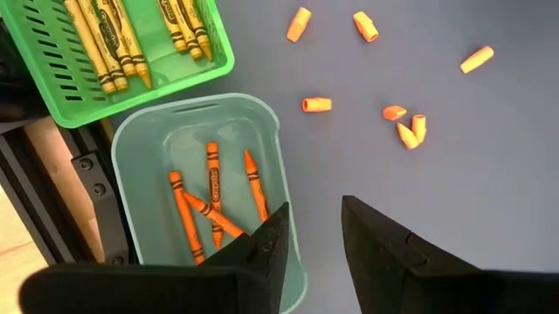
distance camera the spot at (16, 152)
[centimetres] about 21.1 cm
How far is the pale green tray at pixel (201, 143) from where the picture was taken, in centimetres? about 23.4 cm
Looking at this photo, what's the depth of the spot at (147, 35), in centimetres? about 21.5 cm
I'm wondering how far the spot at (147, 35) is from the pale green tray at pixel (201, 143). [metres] about 0.092 m
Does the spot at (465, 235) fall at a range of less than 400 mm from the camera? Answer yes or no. yes
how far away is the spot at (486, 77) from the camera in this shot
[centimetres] about 25.0 cm
